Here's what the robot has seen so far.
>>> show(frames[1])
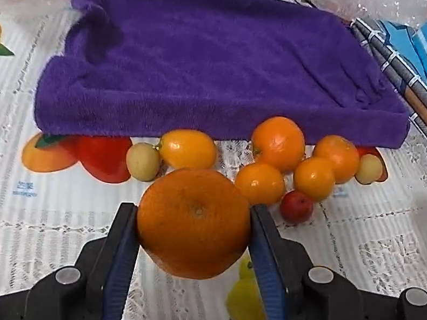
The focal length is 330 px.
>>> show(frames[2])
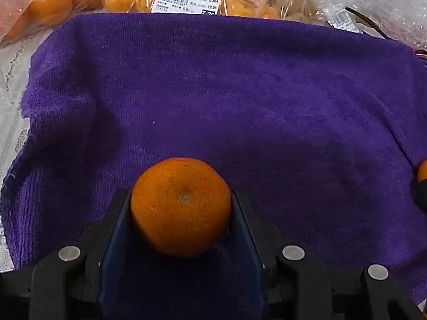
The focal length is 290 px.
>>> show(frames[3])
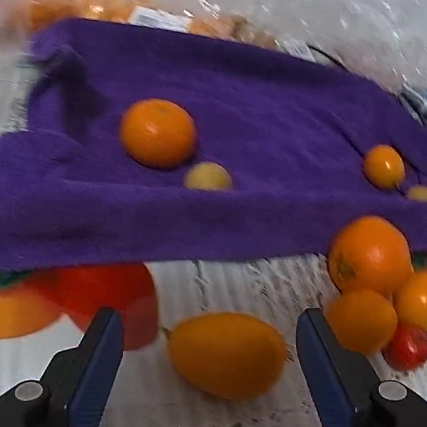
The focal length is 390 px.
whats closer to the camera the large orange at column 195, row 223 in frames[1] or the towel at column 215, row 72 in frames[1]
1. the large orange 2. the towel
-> 1
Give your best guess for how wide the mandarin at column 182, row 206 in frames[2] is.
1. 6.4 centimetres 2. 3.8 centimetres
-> 2
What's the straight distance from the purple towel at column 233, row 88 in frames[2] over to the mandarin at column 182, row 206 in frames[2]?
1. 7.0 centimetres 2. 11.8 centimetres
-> 2
